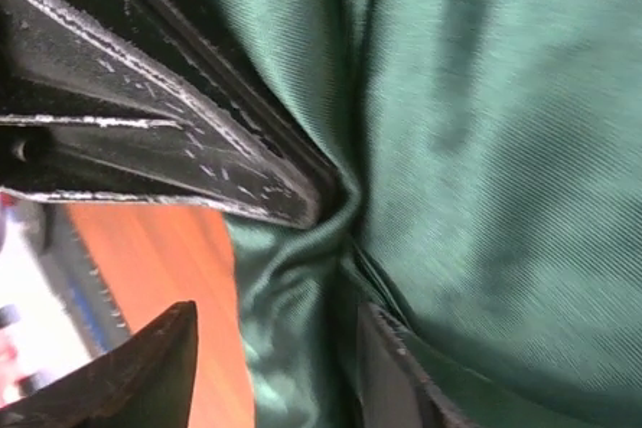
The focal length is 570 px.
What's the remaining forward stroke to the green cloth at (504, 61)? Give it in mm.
6 mm
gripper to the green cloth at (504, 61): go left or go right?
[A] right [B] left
[A]
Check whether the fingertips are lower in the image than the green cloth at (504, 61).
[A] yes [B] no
[A]
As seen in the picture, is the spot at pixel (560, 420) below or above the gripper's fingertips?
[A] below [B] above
[A]
